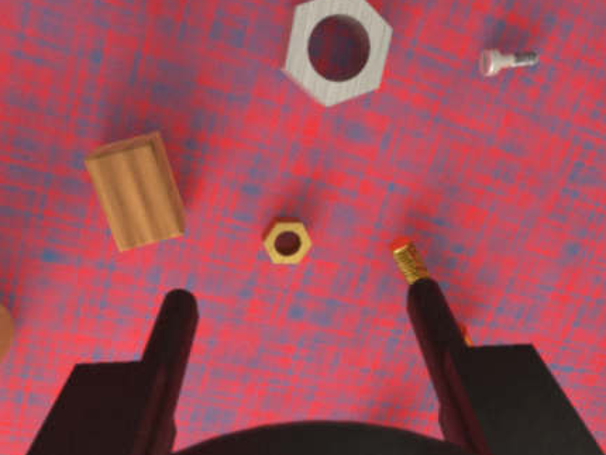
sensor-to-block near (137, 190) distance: 0.186m
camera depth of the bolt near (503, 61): 0.215m
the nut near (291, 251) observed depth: 0.229m
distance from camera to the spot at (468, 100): 0.227m
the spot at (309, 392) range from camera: 0.263m
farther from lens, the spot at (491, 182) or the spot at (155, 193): the spot at (491, 182)
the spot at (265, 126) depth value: 0.213m
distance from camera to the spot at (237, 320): 0.241m
